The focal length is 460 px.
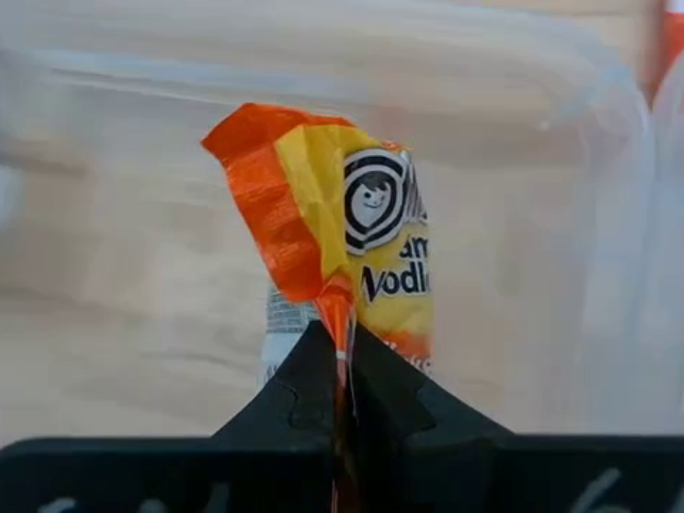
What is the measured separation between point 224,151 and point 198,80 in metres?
0.20

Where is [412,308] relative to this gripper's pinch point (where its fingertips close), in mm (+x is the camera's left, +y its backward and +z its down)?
(-19, -11, -6)

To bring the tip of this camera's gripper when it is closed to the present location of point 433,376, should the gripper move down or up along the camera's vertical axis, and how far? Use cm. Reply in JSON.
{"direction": "down", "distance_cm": 4.6}

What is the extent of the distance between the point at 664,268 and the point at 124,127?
312 mm

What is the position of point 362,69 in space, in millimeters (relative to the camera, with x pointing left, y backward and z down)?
(-11, -267, -108)

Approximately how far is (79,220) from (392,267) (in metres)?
0.23

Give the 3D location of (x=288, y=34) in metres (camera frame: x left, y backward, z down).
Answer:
(0.032, -0.271, -0.131)

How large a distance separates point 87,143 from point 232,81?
0.10 m

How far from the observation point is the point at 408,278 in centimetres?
12.0

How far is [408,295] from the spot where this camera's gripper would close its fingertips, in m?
0.02

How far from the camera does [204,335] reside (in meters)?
0.26

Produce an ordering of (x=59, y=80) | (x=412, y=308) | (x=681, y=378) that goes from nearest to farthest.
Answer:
1. (x=412, y=308)
2. (x=681, y=378)
3. (x=59, y=80)

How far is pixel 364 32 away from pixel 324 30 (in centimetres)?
2.3

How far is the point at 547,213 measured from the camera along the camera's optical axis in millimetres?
256

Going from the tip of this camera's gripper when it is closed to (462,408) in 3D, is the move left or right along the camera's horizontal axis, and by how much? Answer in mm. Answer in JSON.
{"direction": "right", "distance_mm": 18}

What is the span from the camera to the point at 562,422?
24.8cm

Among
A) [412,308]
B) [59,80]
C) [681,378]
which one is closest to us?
[412,308]

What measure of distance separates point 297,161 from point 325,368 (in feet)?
0.14

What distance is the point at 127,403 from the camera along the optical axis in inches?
10.29

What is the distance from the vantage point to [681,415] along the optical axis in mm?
245

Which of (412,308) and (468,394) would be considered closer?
(412,308)

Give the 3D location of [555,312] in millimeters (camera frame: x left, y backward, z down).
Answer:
(-110, -252, 30)

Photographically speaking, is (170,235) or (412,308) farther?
(170,235)

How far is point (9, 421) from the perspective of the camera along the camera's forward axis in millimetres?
265

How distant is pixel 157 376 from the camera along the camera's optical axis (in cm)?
26.2

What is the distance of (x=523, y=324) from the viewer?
0.25 meters
